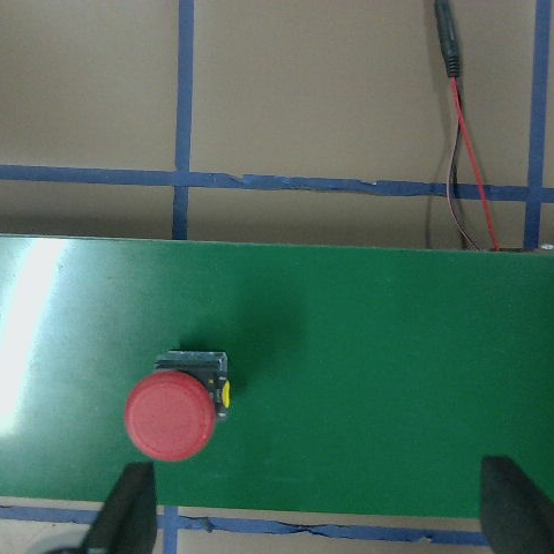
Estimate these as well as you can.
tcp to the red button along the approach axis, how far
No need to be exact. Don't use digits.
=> Three inches
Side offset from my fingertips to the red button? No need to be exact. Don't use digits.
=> Left two inches
